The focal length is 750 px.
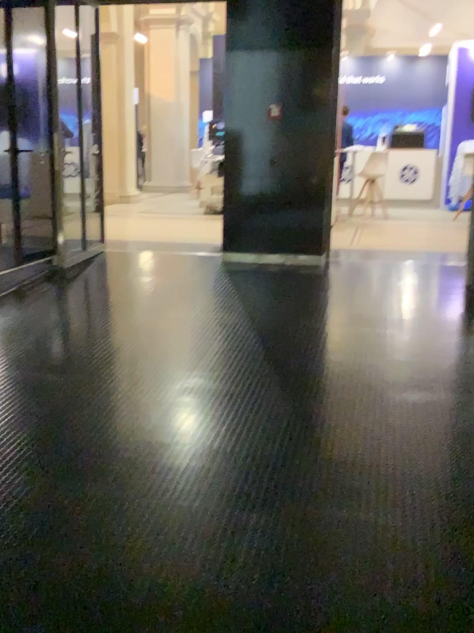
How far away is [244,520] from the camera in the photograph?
2.88m

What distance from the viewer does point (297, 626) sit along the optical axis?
7.71 feet

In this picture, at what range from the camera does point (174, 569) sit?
257cm

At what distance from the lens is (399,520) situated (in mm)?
2882

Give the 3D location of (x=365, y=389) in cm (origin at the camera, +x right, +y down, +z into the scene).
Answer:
(66, 39, 394)

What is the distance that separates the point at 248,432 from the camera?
3.70 meters

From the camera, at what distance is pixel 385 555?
269 centimetres

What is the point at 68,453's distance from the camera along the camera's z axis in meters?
3.49

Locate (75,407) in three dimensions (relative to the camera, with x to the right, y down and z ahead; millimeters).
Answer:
(-849, 482, 3946)

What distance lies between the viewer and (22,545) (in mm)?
2659

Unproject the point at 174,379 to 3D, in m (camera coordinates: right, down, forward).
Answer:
(-0.36, 0.36, 4.31)

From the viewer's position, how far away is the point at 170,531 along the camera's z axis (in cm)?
280
